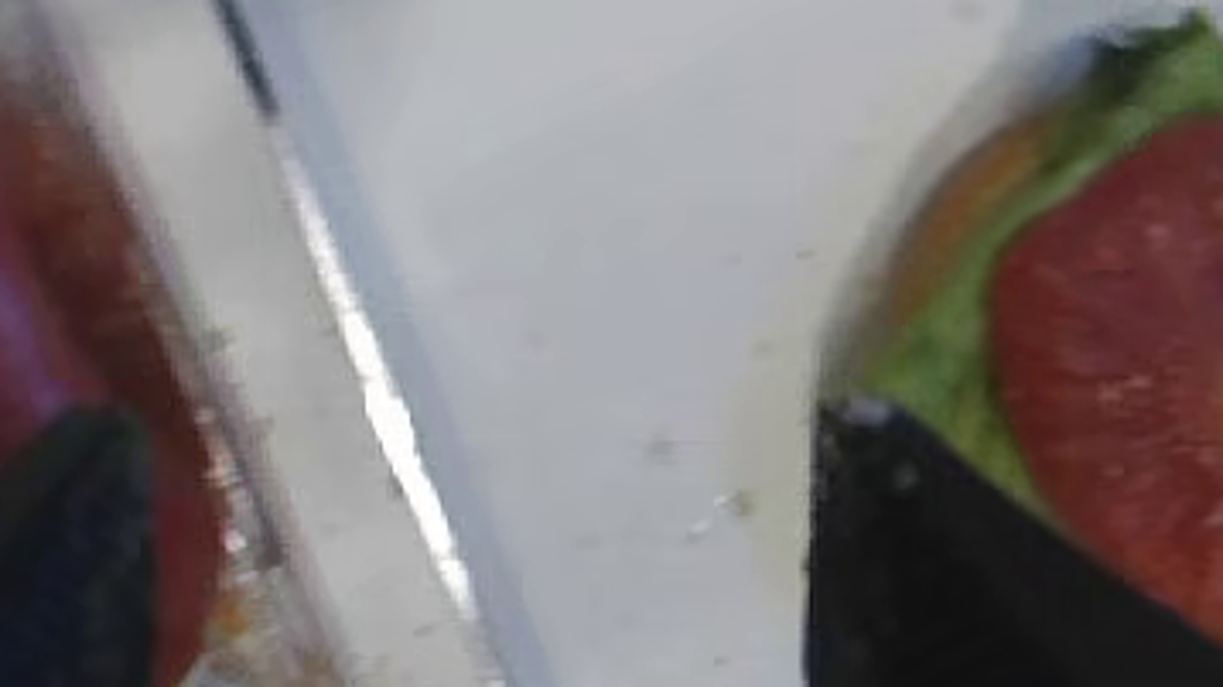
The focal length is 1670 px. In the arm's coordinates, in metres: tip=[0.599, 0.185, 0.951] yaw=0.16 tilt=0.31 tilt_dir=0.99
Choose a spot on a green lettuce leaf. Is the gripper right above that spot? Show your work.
Green lettuce leaf: pixel (1146, 80)
Where the gripper would land: (289, 215)
Gap right in the image ≈ 0.118 m
Gap up in the image ≈ 0.018 m
Image right, in the arm's axes = (cos(yaw), sin(yaw)) = (cos(0.16), sin(0.16)) = (0.987, 0.159)
Image up, in the arm's axes = (-sin(yaw), cos(yaw)) = (-0.159, 0.987)
Move = gap right · image right + gap up · image up = 0.118 · (0.987, 0.159) + 0.018 · (-0.159, 0.987) = (0.114, 0.037) m
Target = tip + move = (0.599, 0.185) + (0.114, 0.037) = (0.713, 0.222) m
Distance to move = √(0.114² + 0.037²) = 0.120 m
Lined up (within 0.02 m)? 0.120 ≥ 0.02, so no
